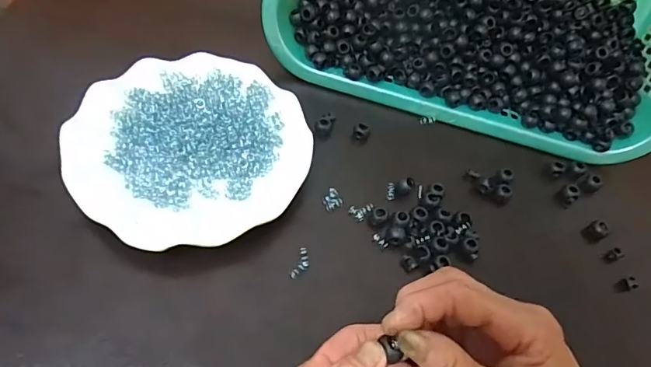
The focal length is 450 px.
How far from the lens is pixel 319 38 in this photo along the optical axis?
0.431m

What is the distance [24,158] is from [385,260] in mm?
299

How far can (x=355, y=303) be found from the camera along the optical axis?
1.067 feet

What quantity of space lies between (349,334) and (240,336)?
0.269ft

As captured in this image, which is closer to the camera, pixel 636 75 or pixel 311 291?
pixel 311 291

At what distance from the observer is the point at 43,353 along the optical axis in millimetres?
276

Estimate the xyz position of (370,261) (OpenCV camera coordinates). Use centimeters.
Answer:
(3.5, 6.0, 34.9)

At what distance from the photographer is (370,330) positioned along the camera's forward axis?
269mm

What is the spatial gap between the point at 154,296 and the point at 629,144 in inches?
17.33

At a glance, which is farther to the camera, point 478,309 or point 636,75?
point 636,75

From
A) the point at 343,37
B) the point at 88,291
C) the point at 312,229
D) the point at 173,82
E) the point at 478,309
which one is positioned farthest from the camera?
the point at 343,37

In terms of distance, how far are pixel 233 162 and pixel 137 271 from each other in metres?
0.109

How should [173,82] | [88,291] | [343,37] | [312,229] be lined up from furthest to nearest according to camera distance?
[343,37], [173,82], [312,229], [88,291]

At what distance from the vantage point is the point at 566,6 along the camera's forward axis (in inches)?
17.19

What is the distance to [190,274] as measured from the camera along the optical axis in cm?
31.9

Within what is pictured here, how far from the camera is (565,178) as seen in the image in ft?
1.389

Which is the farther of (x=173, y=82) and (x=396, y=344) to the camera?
(x=173, y=82)

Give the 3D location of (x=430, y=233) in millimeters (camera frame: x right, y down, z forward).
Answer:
(84, 40, 362)

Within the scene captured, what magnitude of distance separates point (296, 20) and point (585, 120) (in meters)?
0.285

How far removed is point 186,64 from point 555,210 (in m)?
0.358

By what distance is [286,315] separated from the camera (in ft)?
1.043

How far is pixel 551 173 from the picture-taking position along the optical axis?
1.381 feet

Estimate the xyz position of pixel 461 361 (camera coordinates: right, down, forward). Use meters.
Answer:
(0.070, 0.092, 0.233)
